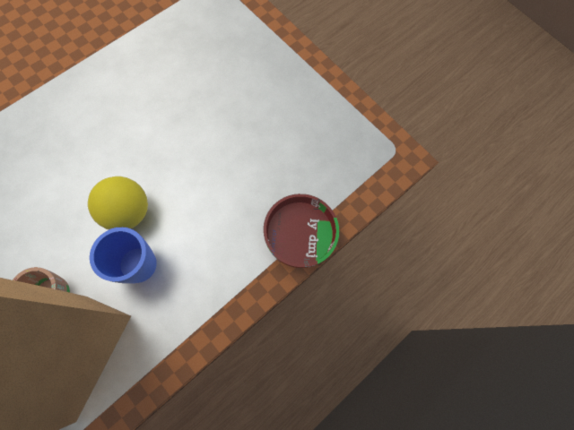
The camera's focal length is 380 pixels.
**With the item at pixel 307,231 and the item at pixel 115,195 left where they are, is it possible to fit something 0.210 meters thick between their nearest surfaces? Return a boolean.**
False

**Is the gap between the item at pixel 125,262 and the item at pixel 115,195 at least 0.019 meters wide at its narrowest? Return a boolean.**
False

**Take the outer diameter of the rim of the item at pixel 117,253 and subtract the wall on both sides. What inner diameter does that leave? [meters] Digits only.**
0.050

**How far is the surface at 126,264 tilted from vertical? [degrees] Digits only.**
88

